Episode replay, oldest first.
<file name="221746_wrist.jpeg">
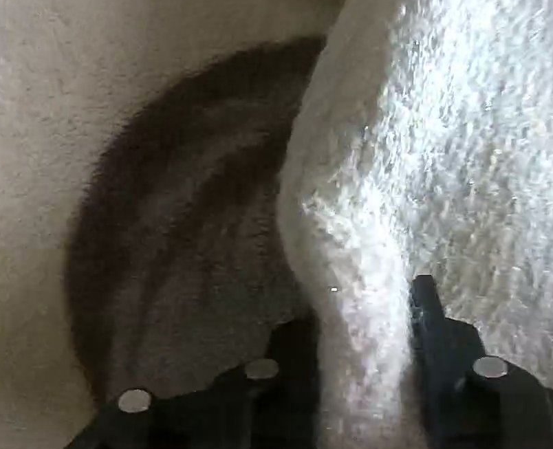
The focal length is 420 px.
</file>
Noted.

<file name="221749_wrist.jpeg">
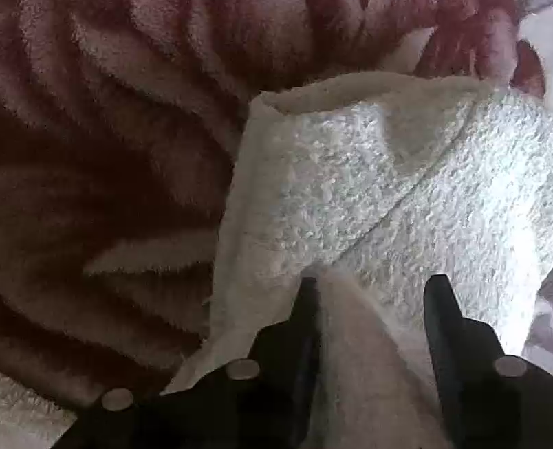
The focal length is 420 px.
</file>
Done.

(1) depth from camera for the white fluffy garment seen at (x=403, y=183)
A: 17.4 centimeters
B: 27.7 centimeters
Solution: A
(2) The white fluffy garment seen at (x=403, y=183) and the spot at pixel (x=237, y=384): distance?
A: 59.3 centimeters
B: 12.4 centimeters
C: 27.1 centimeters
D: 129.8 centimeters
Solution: B
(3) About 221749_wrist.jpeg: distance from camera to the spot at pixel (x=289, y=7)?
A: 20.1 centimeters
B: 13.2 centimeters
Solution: A
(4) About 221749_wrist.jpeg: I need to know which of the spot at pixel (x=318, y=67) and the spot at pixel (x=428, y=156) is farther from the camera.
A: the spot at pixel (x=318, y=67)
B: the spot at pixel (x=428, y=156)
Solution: A
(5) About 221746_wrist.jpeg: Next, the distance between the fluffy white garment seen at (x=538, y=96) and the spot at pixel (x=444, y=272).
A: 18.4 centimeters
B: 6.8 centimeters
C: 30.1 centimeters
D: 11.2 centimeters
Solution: B
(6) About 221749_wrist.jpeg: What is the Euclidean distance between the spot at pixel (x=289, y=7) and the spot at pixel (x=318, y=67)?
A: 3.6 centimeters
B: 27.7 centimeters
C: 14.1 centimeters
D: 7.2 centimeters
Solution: A
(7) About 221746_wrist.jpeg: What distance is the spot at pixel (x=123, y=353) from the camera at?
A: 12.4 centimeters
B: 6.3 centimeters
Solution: A
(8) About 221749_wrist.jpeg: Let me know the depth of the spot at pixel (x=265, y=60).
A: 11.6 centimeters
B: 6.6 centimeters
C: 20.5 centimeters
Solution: C
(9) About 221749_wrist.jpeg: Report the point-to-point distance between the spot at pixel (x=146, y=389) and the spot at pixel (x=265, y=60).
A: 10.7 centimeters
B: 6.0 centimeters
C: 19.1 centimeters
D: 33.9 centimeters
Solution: C
